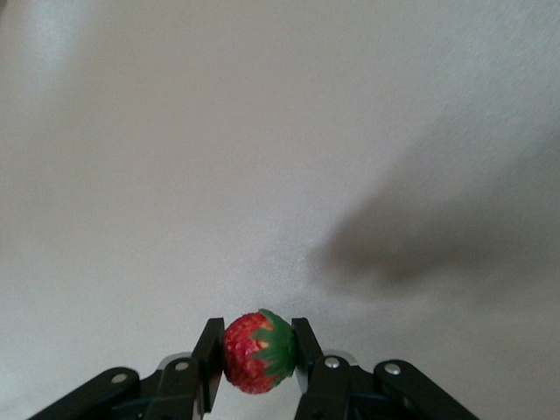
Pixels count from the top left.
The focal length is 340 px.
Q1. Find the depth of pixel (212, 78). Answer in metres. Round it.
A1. I'd estimate 0.21 metres.

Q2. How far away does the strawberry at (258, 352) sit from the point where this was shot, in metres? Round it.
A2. About 0.13 metres from the camera.

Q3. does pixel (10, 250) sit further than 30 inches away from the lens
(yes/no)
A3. no

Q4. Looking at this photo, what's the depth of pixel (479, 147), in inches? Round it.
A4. The camera is 6 inches from pixel (479, 147).

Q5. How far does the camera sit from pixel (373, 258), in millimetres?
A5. 181 millimetres, roughly.

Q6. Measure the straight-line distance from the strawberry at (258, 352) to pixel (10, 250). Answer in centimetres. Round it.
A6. I get 34 centimetres.

